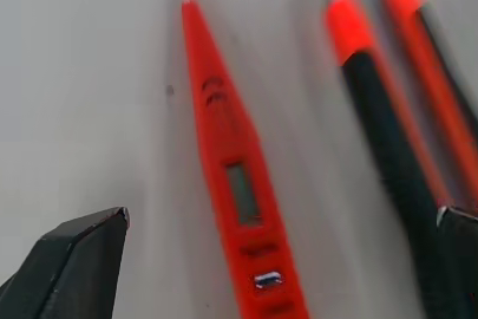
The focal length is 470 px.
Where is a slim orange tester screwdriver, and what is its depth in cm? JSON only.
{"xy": [246, 210], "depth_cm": 12.5}
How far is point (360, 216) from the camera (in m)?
0.135
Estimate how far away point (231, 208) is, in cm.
12.5
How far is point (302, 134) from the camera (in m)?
0.136
